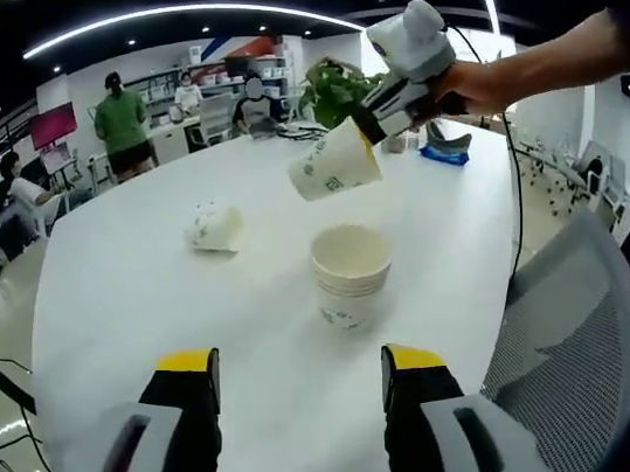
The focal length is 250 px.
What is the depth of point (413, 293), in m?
0.295
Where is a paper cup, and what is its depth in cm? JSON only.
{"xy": [341, 164], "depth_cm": 23.5}
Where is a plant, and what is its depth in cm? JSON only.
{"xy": [339, 85], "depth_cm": 69.0}
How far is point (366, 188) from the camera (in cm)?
56.2
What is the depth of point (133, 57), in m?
2.873
